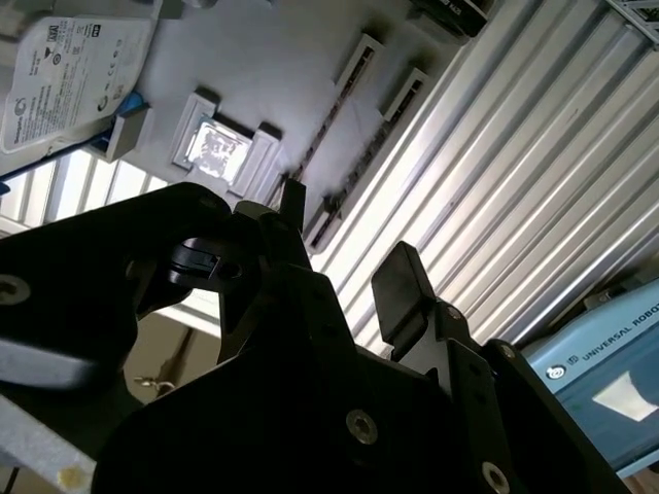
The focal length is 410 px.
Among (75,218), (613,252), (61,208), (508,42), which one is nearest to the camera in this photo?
(75,218)

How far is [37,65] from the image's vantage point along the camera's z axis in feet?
0.534

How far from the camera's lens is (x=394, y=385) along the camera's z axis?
0.274 feet

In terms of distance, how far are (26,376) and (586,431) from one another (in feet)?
1.588

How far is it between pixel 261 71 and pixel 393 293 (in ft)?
0.625

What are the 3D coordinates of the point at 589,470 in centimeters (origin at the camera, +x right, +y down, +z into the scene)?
(5.1, 4.4, 7.9)

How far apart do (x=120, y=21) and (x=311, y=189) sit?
15.4 centimetres

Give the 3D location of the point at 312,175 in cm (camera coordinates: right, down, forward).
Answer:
(-1.2, -5.2, 29.8)

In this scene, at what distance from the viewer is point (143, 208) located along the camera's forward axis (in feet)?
0.309

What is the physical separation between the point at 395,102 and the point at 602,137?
0.530ft

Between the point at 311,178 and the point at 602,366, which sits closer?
the point at 311,178

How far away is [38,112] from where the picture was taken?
179 mm

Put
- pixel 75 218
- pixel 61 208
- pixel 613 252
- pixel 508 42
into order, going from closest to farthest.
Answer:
pixel 75 218, pixel 508 42, pixel 61 208, pixel 613 252

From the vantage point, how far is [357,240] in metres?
0.334

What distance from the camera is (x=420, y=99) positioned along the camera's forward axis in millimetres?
276

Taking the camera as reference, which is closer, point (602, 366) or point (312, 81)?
point (312, 81)

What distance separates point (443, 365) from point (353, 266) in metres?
0.254

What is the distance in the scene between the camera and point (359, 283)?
0.355 m

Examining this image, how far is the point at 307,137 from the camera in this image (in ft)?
0.934

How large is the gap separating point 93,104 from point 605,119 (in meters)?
0.331

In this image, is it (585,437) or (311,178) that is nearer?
(585,437)

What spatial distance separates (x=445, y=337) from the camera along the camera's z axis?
0.105 m

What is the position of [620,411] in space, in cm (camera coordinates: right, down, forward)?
(28.0, 15.8, 38.6)
